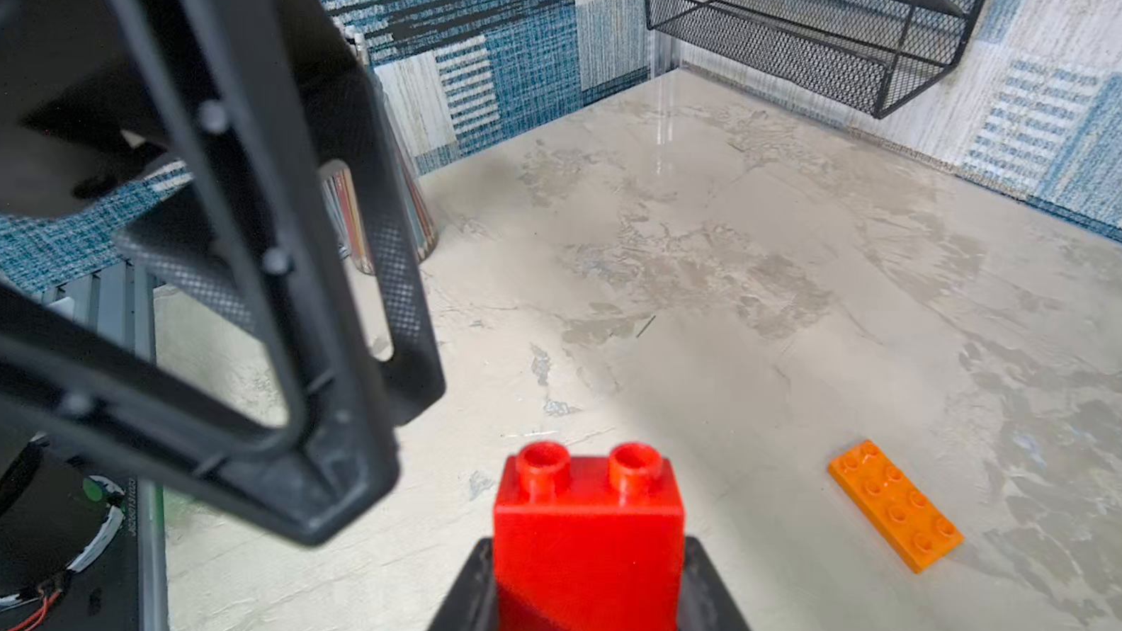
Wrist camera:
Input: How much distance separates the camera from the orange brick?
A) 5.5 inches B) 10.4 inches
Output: B) 10.4 inches
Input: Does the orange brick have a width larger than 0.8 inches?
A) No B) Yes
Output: B) Yes
